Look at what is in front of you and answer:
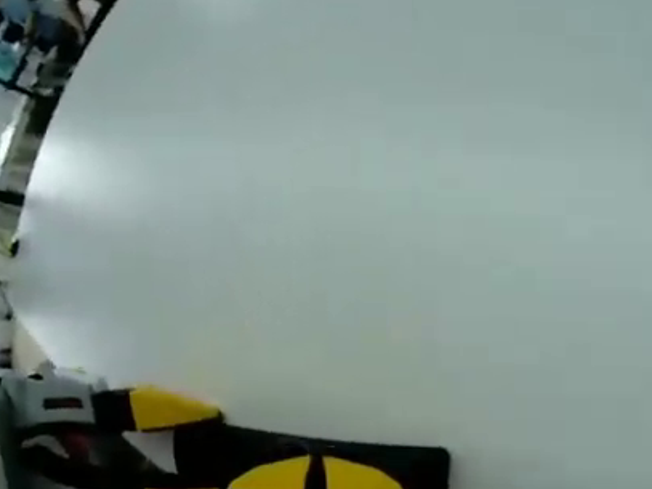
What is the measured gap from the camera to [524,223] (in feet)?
0.399

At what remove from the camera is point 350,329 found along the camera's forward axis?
0.475 ft

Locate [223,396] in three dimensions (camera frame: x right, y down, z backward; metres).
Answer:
(-0.057, 0.083, -0.167)

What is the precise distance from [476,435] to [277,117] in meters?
0.193

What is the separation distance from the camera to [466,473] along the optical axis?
4.18 inches

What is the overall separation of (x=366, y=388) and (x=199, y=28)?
1.150 feet

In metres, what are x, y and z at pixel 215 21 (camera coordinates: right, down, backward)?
(-0.102, -0.222, -0.266)

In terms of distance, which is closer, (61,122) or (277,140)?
(277,140)

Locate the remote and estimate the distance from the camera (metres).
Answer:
[418, 478], 0.100 metres

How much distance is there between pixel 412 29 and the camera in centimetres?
16.6

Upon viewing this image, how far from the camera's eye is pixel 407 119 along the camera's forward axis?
0.155 m

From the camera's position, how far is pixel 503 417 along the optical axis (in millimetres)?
107

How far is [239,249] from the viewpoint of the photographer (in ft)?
0.600

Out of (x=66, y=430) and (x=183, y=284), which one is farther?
(x=183, y=284)

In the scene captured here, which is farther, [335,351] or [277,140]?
[277,140]

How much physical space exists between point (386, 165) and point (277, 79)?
10.3 cm

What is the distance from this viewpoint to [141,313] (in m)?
0.214

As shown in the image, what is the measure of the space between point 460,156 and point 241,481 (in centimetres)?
14.8
